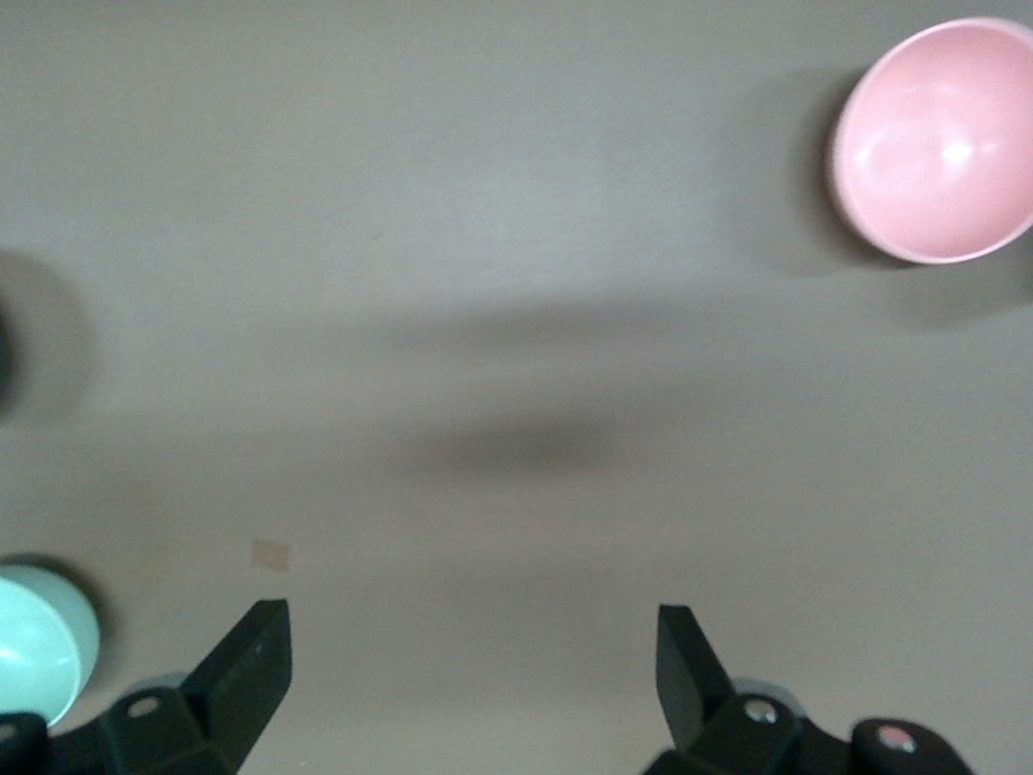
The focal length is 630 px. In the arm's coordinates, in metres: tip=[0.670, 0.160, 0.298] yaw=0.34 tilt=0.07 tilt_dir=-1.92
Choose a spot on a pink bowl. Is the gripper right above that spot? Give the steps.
Pink bowl: at (930, 157)
Where the gripper would land: (519, 402)
Error right in the image ≈ 0.273 m
Error up in the image ≈ 0.166 m
Image right, in the arm's axes = (cos(yaw), sin(yaw)) = (cos(0.34), sin(0.34)) = (0.943, 0.333)
Image up, in the arm's axes = (-sin(yaw), cos(yaw)) = (-0.333, 0.943)
Move = error right * image right + error up * image up = 0.273 * (0.943, 0.333) + 0.166 * (-0.333, 0.943) = (0.202, 0.247) m
New position = tip + move = (0.670, 0.160) + (0.202, 0.247) = (0.872, 0.407) m
Length of the move = sqrt(0.202^2 + 0.247^2) = 0.319 m
Lined up (within 0.02 m)? 0.319 >= 0.02, so no
